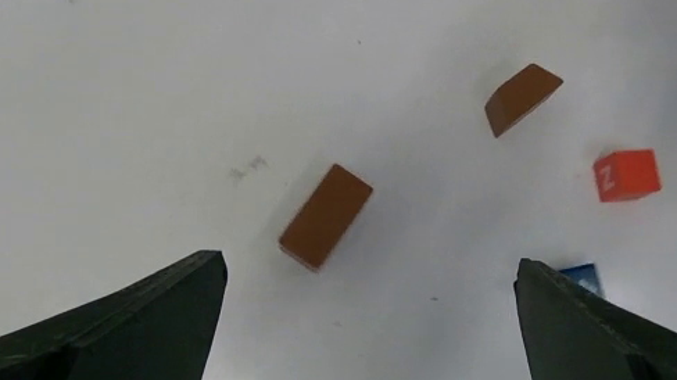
Q1. If the brown block located at (325, 217) is going to bump into the red cube located at (627, 175) by moving sideways, it has to move which way in the picture, left or right? Answer in JSON.
A1. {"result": "right"}

Q2. To tap the red cube located at (627, 175) on the edge nearest to the gripper, which edge should the gripper aim for, right or left as seen by the camera? Answer in JSON.
A2. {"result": "left"}

